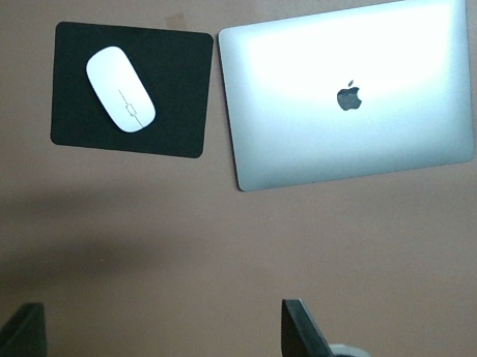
From the fingertips, the distance to the laptop lid comes to 0.428 metres.
